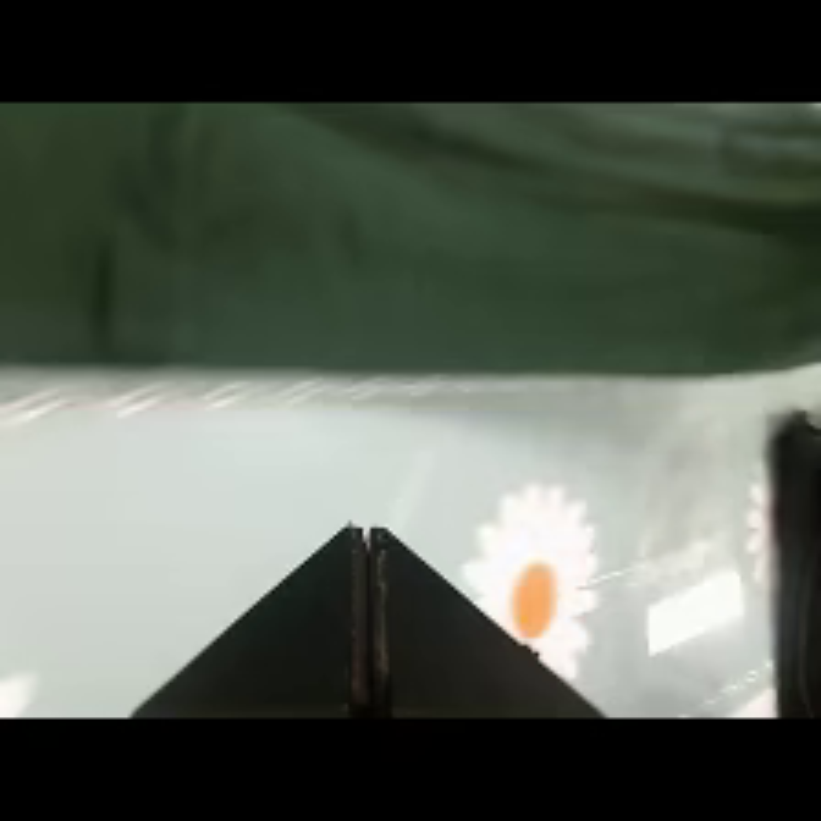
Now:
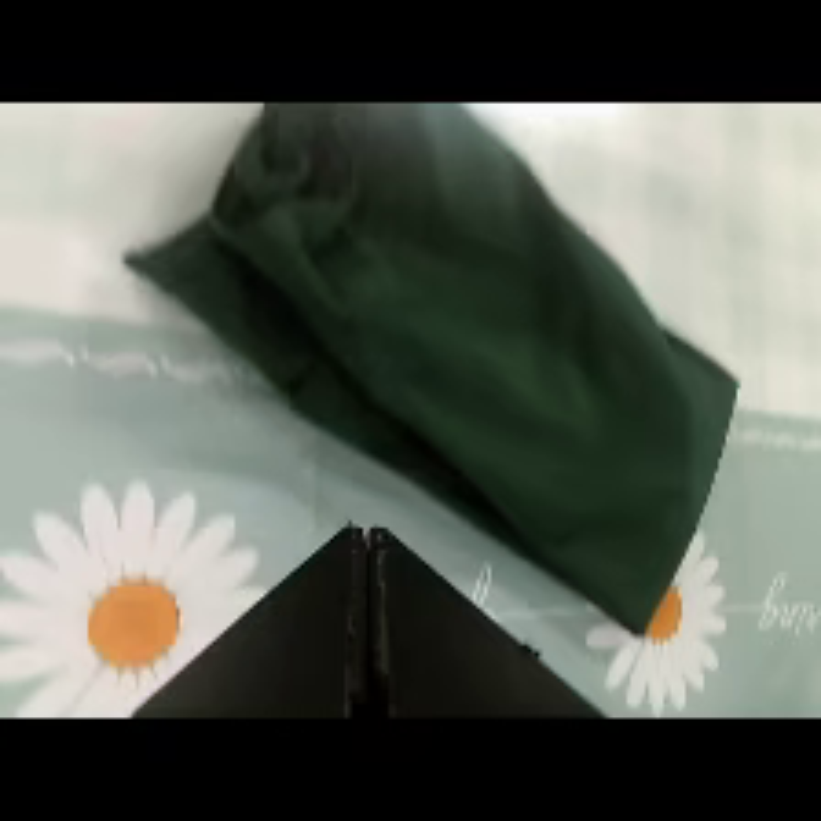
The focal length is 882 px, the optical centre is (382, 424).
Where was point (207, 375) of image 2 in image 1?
out of view
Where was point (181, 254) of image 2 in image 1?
out of view
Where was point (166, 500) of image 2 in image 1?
out of view
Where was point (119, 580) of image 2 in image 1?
out of view
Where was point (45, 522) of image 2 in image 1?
out of view
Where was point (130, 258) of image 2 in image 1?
out of view
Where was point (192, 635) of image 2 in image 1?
out of view
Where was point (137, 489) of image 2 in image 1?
out of view
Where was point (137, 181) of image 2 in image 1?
out of view
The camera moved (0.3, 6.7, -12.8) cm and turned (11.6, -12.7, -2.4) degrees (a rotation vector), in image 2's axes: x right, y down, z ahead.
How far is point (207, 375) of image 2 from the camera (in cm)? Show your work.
Same point in image 1: out of view, so can't triangulate
Depth by eye ≈ 39.5 cm
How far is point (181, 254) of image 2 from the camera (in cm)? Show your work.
Same point in image 1: out of view, so can't triangulate
Depth by eye ≈ 39.5 cm
